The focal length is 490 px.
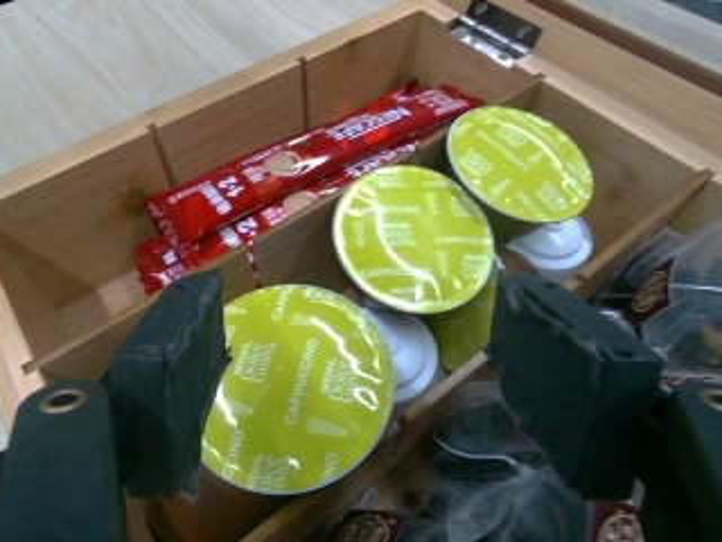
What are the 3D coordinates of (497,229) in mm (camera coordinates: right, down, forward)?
(47, -14, 174)

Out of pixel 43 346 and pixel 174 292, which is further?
pixel 43 346

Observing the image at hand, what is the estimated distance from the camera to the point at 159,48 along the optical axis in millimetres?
334

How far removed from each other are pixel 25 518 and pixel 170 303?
0.043 m

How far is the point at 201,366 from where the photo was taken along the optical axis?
0.083 m

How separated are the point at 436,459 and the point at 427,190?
87 millimetres

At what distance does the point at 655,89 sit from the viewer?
0.622 feet

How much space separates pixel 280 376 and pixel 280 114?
0.451 ft

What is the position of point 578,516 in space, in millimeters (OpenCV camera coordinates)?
(51, 58, 120)

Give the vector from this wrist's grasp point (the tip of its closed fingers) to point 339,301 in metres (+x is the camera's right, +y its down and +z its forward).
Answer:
(-0.004, 0.002, 0.018)

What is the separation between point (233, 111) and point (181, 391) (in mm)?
151

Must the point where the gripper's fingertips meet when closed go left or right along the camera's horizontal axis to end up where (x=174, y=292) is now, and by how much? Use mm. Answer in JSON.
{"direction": "left", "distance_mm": 33}

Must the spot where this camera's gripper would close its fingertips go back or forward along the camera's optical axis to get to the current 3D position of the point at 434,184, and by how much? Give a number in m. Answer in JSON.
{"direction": "forward", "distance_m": 0.057}

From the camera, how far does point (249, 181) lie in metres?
0.186

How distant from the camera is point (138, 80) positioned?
0.314 meters

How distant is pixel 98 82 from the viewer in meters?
0.311

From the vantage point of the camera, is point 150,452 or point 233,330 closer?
point 150,452

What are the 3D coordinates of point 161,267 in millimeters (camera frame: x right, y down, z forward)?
(-80, -1, 190)

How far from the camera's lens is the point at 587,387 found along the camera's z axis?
66 millimetres

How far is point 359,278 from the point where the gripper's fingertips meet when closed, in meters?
0.038

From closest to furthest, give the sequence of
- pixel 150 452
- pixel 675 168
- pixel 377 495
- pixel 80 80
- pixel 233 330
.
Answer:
pixel 150 452
pixel 233 330
pixel 377 495
pixel 675 168
pixel 80 80

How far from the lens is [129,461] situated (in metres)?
0.068

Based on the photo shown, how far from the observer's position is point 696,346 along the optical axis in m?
0.153

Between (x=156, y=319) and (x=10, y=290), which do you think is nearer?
(x=156, y=319)

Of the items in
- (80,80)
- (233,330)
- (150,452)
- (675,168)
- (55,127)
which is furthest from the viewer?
(80,80)

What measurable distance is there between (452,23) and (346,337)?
17.2 cm

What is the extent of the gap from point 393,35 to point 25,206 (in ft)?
0.566
